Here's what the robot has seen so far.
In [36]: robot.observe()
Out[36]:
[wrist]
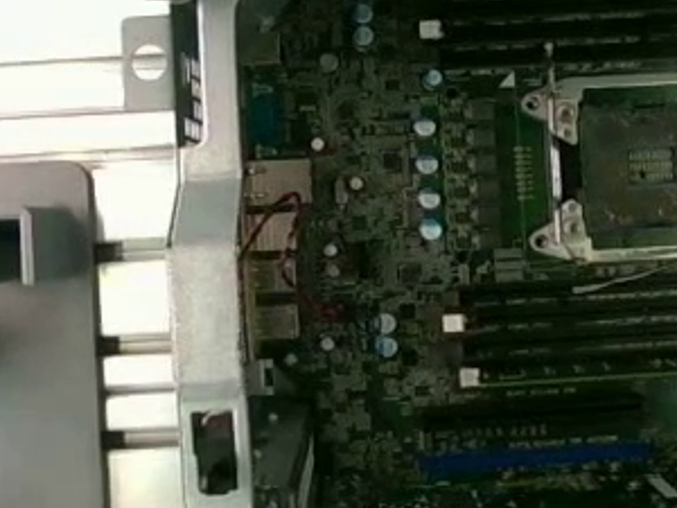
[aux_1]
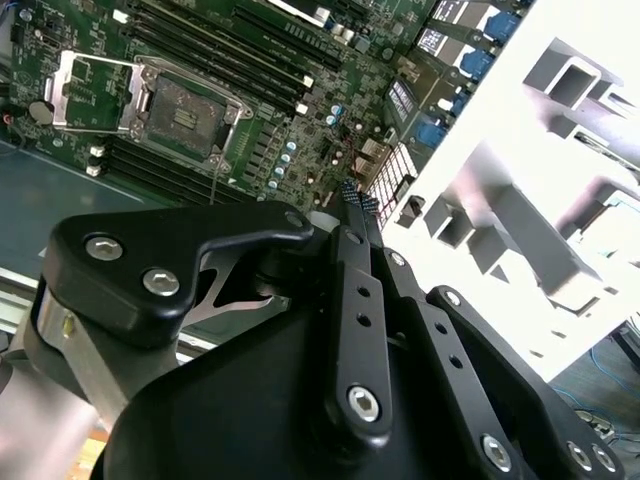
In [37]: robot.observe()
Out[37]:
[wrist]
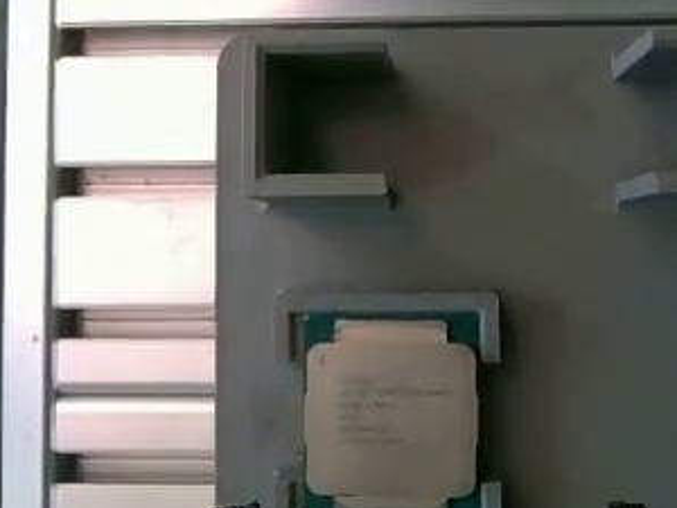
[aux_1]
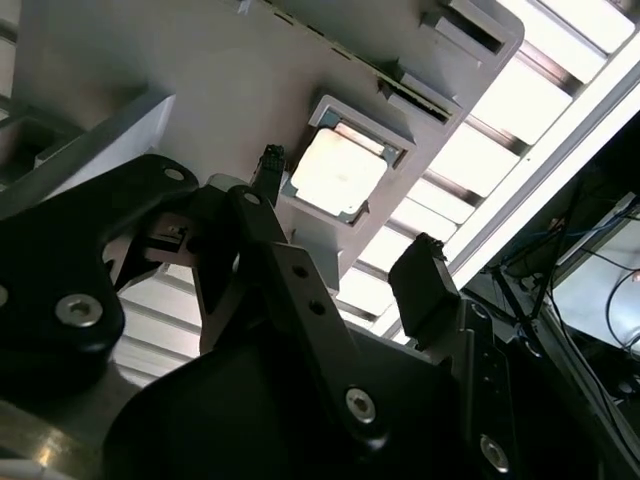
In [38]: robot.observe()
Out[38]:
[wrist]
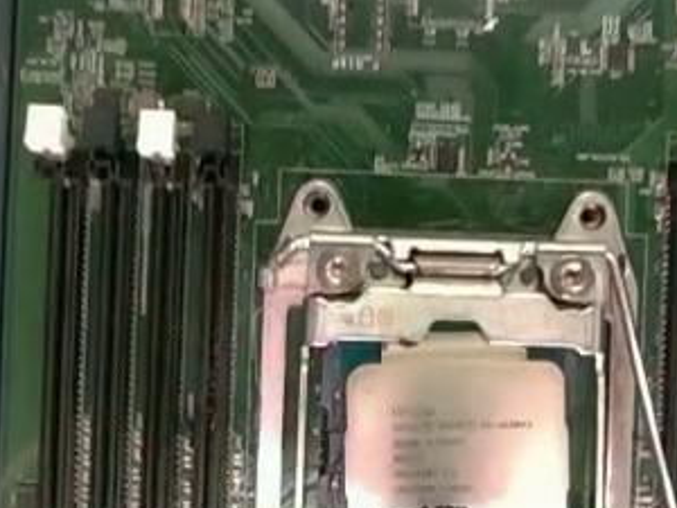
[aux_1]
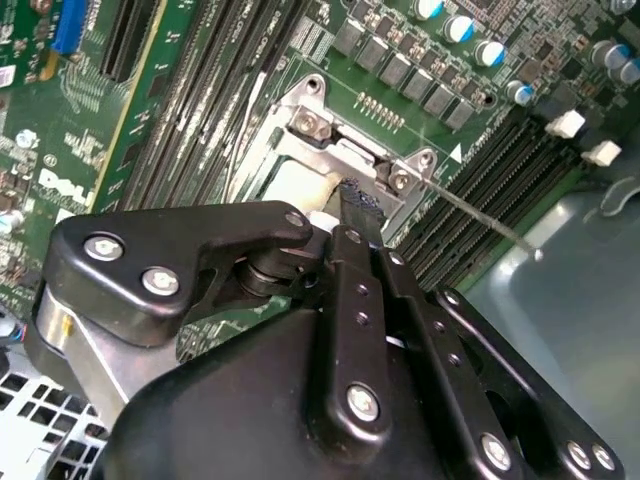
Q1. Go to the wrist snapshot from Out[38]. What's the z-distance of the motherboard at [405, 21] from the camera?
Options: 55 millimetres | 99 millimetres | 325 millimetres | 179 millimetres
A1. 179 millimetres

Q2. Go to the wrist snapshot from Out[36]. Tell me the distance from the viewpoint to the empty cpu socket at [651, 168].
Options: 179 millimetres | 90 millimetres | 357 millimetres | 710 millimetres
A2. 357 millimetres

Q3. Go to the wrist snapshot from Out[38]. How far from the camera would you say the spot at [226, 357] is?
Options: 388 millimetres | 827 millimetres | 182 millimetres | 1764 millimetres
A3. 182 millimetres

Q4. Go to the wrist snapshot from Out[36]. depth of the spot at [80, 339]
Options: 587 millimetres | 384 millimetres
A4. 384 millimetres

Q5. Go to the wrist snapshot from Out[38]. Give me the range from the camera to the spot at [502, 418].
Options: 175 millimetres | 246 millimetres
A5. 175 millimetres

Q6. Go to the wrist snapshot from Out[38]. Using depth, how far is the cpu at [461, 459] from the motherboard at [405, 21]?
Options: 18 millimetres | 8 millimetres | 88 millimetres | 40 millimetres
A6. 88 millimetres

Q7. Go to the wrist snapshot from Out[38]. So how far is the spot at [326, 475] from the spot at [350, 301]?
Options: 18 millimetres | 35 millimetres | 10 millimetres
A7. 35 millimetres

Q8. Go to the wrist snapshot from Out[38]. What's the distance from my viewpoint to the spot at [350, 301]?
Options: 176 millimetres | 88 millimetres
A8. 176 millimetres

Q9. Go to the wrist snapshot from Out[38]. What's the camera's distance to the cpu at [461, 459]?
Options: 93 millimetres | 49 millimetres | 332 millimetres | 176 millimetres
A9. 176 millimetres

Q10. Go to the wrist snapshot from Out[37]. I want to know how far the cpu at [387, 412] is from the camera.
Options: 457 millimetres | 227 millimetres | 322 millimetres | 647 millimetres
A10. 227 millimetres

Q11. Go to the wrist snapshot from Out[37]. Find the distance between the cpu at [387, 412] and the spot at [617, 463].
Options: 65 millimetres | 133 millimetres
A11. 65 millimetres

